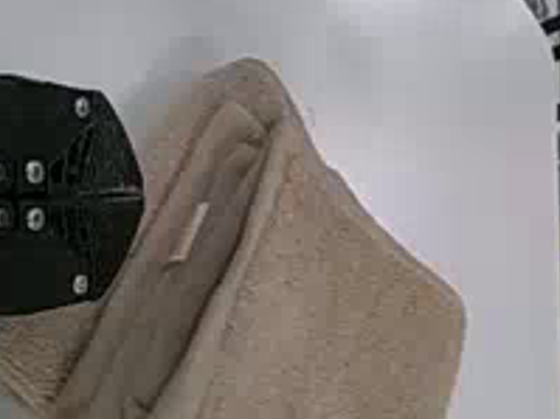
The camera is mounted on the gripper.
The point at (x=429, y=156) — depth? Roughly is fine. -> 459 mm
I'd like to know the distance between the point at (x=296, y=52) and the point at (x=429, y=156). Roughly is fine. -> 142 mm
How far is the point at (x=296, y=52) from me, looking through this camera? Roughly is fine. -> 381 mm
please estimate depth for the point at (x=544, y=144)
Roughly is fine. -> 641 mm
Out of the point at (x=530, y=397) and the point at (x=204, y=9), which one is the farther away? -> the point at (x=530, y=397)
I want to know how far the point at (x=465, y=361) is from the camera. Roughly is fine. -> 418 mm
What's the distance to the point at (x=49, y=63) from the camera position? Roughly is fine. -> 262 mm
